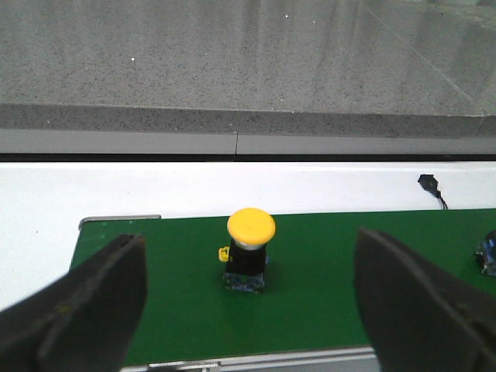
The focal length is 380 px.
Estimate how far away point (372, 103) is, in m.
0.587
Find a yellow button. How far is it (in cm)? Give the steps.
Location: (252, 226)
Opposite edges: (227, 226), (275, 226)
Span in pixels = 275 - 227 = 48 px
True span ~ 3.9 cm
Depth = focal length * true span / span in pixels = 380 * 3.9 / 48 = 30.9 cm
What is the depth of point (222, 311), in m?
0.321
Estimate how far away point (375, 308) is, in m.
0.097
